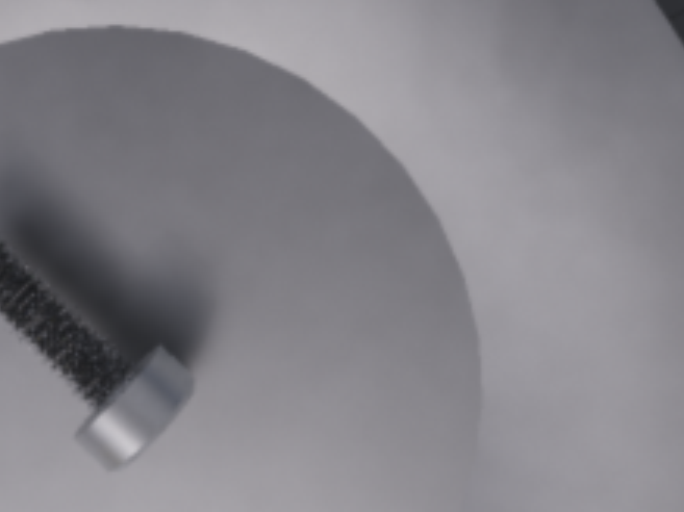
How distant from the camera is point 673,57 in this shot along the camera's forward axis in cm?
21.7

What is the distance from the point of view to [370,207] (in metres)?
0.23

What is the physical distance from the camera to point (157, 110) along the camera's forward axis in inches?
9.09

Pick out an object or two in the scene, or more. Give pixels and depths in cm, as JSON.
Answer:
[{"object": "bolt", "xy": [98, 373], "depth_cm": 22.4}, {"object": "plate", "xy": [213, 179], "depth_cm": 23.3}]

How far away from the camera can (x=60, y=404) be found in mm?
241
